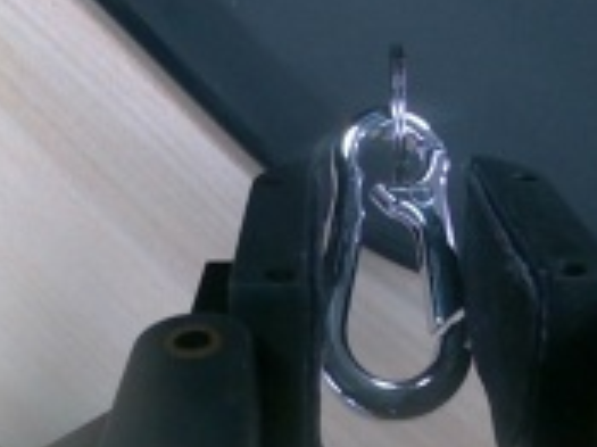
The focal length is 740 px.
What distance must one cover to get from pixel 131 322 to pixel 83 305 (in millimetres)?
13

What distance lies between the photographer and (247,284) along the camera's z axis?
0.077 m

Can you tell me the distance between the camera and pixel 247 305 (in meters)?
0.077

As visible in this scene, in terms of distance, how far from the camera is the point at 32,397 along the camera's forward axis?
19.6 cm

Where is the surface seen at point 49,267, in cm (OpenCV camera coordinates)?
(-6.3, 1.1, 19.3)

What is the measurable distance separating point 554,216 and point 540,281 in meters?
0.014

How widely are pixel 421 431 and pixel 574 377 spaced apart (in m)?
0.118

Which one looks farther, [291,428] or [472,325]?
[472,325]

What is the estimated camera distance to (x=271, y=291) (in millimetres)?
77

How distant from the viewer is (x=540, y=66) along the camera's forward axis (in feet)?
0.585

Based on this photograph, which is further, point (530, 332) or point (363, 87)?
point (363, 87)

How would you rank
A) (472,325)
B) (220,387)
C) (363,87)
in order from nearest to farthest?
(220,387) < (472,325) < (363,87)

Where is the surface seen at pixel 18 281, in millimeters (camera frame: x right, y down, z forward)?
(-72, 15, 194)

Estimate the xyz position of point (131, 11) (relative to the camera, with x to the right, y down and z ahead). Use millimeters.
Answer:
(-42, -53, 186)

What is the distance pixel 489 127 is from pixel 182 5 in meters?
0.082

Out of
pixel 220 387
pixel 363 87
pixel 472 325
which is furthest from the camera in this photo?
pixel 363 87

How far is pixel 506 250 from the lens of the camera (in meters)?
0.085

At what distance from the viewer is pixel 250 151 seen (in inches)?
7.34

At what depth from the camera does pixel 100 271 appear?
0.192 m

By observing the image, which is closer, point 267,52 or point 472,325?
point 472,325

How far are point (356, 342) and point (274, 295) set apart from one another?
11.5 centimetres

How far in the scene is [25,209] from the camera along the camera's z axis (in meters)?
0.193

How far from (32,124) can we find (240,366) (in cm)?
14.2
